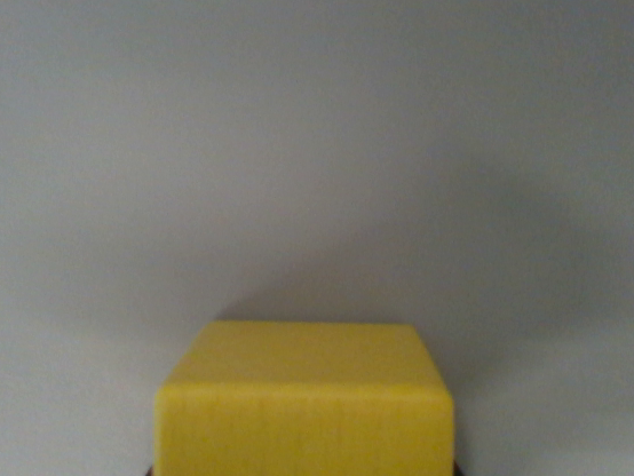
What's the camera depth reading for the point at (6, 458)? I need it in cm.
14.2 centimetres
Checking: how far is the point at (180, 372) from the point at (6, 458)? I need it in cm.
6.6 centimetres
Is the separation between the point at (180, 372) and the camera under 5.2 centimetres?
no
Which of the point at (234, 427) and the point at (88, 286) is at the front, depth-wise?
the point at (234, 427)
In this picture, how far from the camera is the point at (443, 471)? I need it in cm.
9.2 centimetres
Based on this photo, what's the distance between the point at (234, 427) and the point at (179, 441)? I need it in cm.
0.8 centimetres
